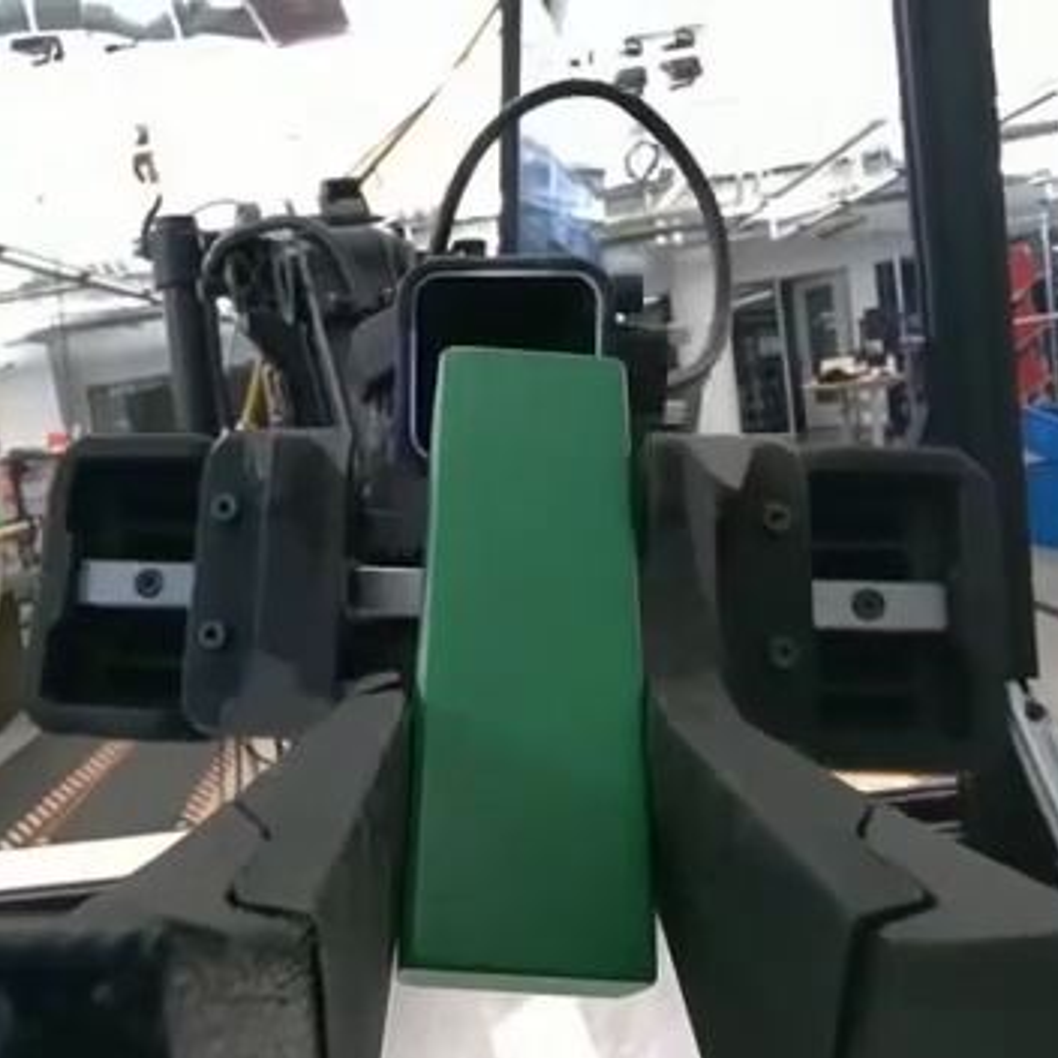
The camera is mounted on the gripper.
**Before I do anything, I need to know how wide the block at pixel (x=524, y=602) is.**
0.024 m.

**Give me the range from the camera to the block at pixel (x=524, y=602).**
0.107 m.

